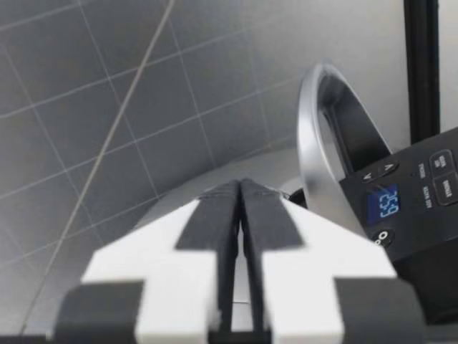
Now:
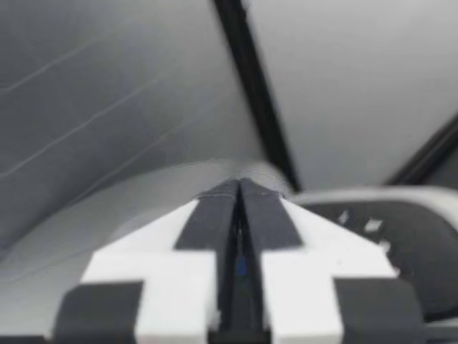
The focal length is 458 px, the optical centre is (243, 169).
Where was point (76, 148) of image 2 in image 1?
[250, 108]
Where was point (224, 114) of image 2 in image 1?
[385, 112]
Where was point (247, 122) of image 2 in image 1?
[405, 127]
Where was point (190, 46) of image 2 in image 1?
[372, 36]
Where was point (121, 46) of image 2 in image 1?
[313, 20]
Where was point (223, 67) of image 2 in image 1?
[396, 65]
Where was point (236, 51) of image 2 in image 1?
[414, 50]
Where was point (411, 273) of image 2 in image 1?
out of view
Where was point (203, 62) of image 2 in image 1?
[379, 55]
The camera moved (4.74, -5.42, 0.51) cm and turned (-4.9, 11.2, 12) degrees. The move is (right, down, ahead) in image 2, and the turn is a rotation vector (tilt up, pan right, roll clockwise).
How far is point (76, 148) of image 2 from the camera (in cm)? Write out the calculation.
Same point in image 1: (250, 108)
Lens distortion: small
With the camera's turn undone = (250, 108) rotated by (4.9, -11.2, -12) degrees = (142, 76)
Disparity in y = 76 - 148 = -72 px
Pixels from centre = 76 - 169 = -93 px
Depth = (focal length · move down - pixels from centre · move ahead) / disparity = (458 · (-5.42) - (-93) · 0.51) / (-72) = (-2482.36 - (-47.43)) / (-72) = -2434.93 / (-72) = 33.8 cm
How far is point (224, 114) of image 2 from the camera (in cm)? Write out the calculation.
Same point in image 1: (385, 112)
Lens distortion: small
With the camera's turn undone = (385, 112) rotated by (4.9, -11.2, -12) degrees = (275, 56)
Disparity in y = 56 - 114 = -58 px
Pixels from centre = 56 - 169 = -113 px
Depth = (focal length · move down - pixels from centre · move ahead) / disparity = (458 · (-5.42) - (-113) · 0.51) / (-58) = (-2482.36 - (-57.63)) / (-58) = -2424.73 / (-58) = 41.8 cm
